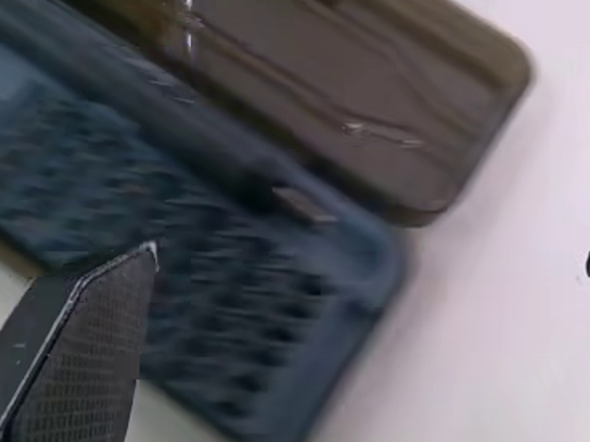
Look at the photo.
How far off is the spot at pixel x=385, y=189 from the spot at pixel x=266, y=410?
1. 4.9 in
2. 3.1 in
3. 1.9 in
2
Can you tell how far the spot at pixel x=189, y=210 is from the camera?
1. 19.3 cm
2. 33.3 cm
1
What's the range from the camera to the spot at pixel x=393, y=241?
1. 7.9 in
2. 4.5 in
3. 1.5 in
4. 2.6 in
1
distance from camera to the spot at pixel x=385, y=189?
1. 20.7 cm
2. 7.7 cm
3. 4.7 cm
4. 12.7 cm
1
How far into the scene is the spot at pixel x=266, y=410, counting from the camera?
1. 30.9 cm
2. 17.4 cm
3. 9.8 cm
2
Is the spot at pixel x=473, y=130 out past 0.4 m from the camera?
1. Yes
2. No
2
